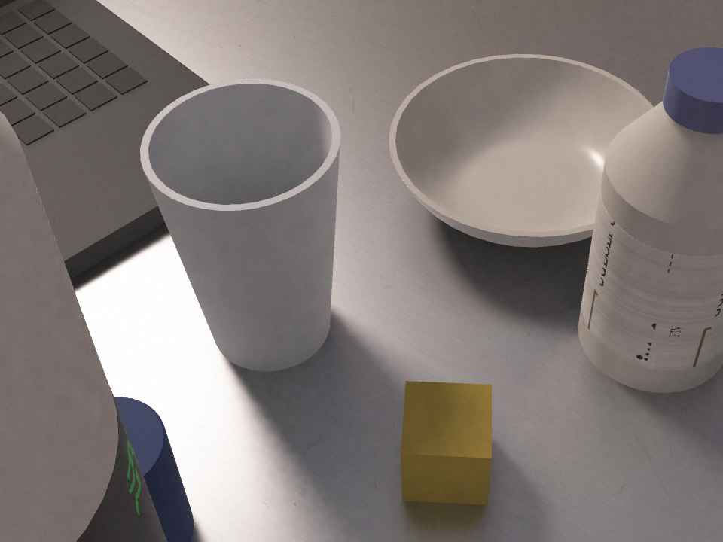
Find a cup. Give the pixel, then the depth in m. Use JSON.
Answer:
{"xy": [260, 245], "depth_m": 0.382}

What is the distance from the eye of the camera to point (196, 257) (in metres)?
0.396

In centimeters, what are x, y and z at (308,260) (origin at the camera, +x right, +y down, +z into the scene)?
(-2.0, -0.4, 40.3)

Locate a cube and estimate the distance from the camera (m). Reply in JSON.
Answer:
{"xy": [446, 443], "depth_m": 0.384}

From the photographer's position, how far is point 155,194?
0.383 metres

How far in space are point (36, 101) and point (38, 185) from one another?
0.066 metres

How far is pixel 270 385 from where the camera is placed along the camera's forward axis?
446 millimetres

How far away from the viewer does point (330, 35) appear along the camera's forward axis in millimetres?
610

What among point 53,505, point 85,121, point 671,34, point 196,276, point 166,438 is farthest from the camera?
point 671,34

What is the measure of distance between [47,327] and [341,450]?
23.7cm

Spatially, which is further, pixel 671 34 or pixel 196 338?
pixel 671 34

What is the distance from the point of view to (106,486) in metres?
0.236

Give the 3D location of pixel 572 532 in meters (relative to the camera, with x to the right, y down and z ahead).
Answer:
(0.078, 0.096, 0.394)

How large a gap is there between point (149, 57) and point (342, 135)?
120mm

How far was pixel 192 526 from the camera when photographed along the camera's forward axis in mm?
400

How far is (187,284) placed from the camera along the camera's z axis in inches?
19.14

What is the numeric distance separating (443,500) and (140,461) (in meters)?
0.118

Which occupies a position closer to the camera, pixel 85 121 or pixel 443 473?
pixel 443 473

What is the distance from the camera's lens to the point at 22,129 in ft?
1.791
